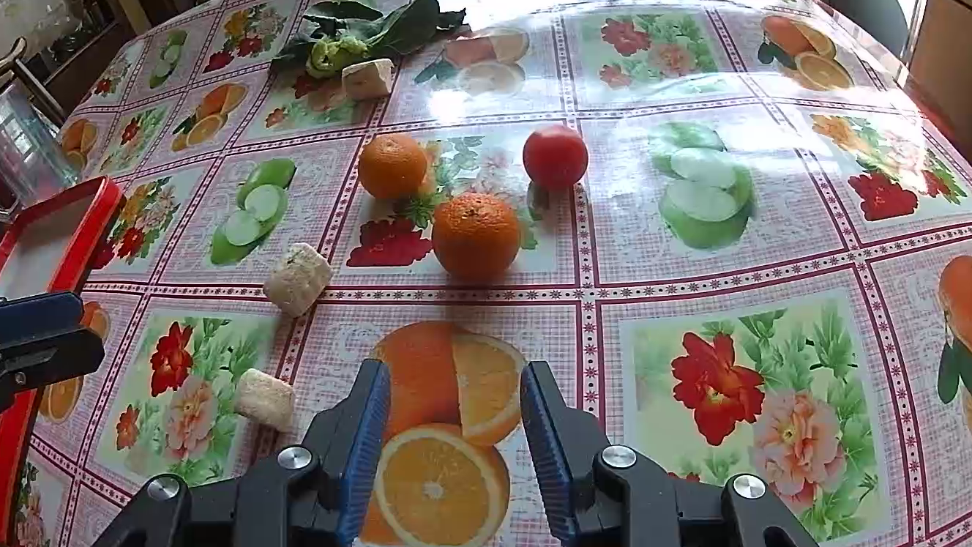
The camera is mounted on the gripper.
<question>I'm wondering whether the tomato at pixel (555,157) is less wide than 10 mm. Return a boolean.</question>
<answer>False</answer>
<question>Next, the distance between the orange at pixel (393,163) and the tomato at pixel (555,157). Give it in mm.</question>
<answer>77 mm</answer>
<question>Determine whether the orange at pixel (393,163) is narrower than 80 mm. Return a boolean.</question>
<answer>True</answer>
<question>Estimate the distance between the camera and the orange at pixel (393,163). Give it in mm.</question>
<answer>215 mm</answer>
